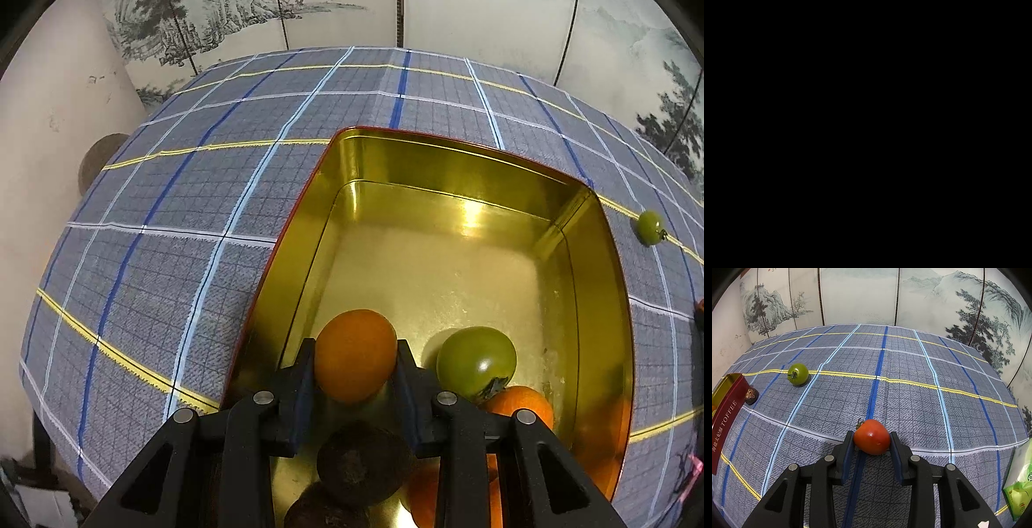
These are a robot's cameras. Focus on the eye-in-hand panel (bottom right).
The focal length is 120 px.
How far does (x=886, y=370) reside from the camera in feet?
0.669

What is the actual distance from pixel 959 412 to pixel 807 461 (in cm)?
20.9

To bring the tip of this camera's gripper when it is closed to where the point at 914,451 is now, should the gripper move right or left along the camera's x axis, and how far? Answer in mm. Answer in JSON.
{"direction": "right", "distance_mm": 45}

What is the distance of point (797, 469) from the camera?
0.061 metres

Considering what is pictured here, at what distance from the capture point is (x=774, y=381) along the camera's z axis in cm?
19.2

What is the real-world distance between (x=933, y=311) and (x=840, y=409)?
2.473ft

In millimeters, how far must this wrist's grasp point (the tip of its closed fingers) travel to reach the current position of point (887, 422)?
26

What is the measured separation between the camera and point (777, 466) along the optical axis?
3.84 inches

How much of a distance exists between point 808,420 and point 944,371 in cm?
25.7

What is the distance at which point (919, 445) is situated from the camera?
0.398ft

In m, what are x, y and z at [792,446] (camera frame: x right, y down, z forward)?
(-0.092, 0.050, 0.117)

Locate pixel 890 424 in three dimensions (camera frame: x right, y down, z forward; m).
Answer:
(0.022, 0.024, 0.138)

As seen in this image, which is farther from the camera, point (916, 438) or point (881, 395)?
point (881, 395)

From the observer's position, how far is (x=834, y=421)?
0.140m

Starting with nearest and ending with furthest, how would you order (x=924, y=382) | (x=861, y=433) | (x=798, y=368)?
1. (x=861, y=433)
2. (x=798, y=368)
3. (x=924, y=382)

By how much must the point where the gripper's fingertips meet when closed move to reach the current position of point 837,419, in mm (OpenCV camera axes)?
(-41, -18, 13)

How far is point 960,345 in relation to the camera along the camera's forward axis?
1.158 feet

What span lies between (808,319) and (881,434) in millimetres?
1091

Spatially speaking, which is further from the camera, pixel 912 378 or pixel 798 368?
pixel 912 378

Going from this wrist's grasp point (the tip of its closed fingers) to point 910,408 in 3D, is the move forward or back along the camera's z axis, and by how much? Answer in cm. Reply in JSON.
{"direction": "forward", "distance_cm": 2.4}

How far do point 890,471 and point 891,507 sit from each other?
37 mm

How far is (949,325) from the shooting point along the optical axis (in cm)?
50.6

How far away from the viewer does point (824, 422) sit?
139 millimetres

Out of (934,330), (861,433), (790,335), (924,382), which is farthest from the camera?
(934,330)

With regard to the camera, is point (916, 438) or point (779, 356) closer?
point (916, 438)

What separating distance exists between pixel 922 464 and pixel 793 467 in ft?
0.280

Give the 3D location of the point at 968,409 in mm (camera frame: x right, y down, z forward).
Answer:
(156, 9, 153)
